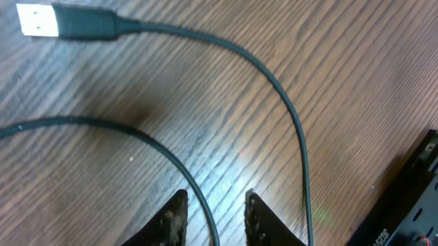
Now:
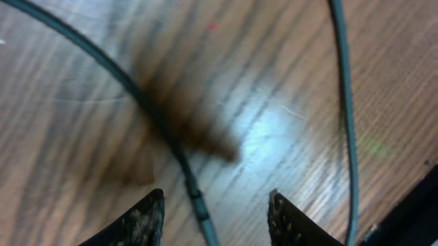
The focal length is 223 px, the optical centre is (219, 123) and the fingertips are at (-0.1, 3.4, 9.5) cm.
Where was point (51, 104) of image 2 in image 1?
[146, 193]
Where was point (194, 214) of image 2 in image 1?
out of view
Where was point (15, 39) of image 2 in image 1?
[140, 158]
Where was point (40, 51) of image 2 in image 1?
[151, 164]
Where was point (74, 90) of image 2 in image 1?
[161, 185]
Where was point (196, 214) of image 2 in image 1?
out of view
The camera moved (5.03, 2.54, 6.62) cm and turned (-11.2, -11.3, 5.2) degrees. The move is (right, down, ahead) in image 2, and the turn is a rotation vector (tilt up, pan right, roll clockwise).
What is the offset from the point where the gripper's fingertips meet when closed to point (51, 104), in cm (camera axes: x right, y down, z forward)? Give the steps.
Same point in image 1: (146, 193)
Lens distortion: small
With the camera's turn undone = (146, 193) rotated by (11.2, 11.3, -5.2) degrees = (198, 149)
Disparity in x = 198 - 51 = 147 px
Pixels from centre = 198 - 219 = -21 px
Depth = (focal length × move right - pixels from centre × move ahead) / disparity = (223 × 5.03 - (-21) × 6.62) / 147 = (1121.69 - (-139.02)) / 147 = 1260.71 / 147 = 8.6 cm
Right of the camera = (x - centre x) × depth / focal length = (51 - 219) × 8.6 / 223 = -6.5 cm
Down from the camera = (y - centre y) × depth / focal length = (104 - 123) × 8.6 / 223 = -0.7 cm
From the fingertips = (right, down, depth) - fingertips = (-6.5, -0.7, 8.6) - (-0.1, 3.4, 9.5) = (-6.4, -4.1, -0.9) cm
Between the fingers? no
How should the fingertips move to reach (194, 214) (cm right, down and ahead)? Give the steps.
Same point in image 1: out of view, so can't triangulate
Estimated depth ≈ 11.8 cm
Right of the camera = (x - centre x) × depth / focal length = (194 - 219) × 11.8 / 223 = -1.3 cm
Down from the camera = (y - centre y) × depth / focal length = (214 - 123) × 11.8 / 223 = 4.8 cm
From the fingertips = (right, down, depth) - fingertips = (-1.3, 4.8, 11.8) - (-0.1, 3.4, 9.5) = (-1.2, 1.4, 2.3) cm
Between the fingers? no
